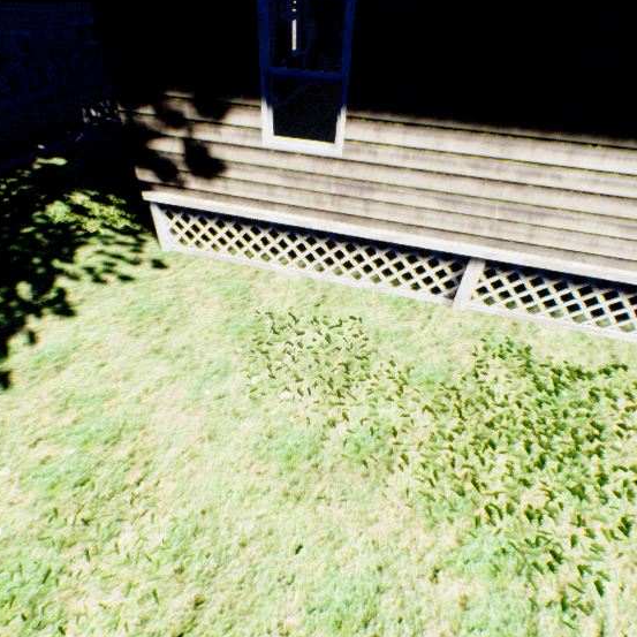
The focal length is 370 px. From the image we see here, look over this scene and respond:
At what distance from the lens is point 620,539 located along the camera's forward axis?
10.9 ft

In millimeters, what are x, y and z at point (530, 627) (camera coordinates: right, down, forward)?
(1619, 2369, 2851)

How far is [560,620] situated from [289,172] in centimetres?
526

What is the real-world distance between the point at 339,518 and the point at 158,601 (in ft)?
5.17

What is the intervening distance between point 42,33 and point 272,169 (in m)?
17.7

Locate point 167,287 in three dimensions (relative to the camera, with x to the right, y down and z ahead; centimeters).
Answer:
(-236, -48, 566)

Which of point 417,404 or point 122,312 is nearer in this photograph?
point 417,404

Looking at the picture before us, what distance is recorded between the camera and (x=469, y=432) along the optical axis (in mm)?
4088

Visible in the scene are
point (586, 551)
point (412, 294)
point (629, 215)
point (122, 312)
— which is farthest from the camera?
point (412, 294)

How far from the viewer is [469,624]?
283 cm

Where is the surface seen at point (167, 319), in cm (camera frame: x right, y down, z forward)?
(-214, 2, 513)

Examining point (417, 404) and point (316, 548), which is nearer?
point (316, 548)

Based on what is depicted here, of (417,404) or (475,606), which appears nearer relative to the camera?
(475,606)

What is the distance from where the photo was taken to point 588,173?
13.5 ft

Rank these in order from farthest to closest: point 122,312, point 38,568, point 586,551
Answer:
point 122,312, point 586,551, point 38,568

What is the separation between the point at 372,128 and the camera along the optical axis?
4.35 meters

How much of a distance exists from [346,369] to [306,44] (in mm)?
10985

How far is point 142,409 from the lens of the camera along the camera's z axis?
13.2ft

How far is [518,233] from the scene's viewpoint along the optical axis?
15.4ft

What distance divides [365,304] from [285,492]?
3026 millimetres

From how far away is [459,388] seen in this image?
4479mm

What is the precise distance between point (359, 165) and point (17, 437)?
16.1 ft

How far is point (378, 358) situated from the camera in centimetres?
482
